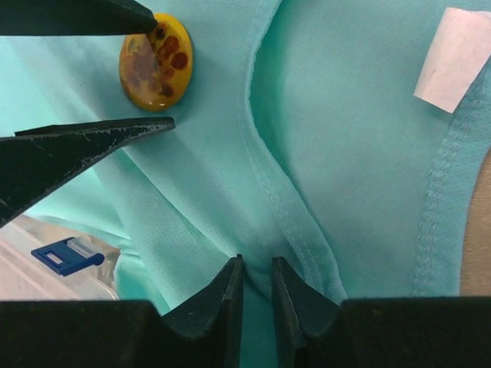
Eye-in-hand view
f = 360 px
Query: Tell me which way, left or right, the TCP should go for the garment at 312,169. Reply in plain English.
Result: To line up with the garment at 312,169, the gripper must shift right.
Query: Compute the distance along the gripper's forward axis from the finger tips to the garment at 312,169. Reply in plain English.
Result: Measured along the approach axis, the fingertips are short of the garment at 312,169 by 0.7 in.
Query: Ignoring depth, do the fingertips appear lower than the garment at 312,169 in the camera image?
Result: Yes.
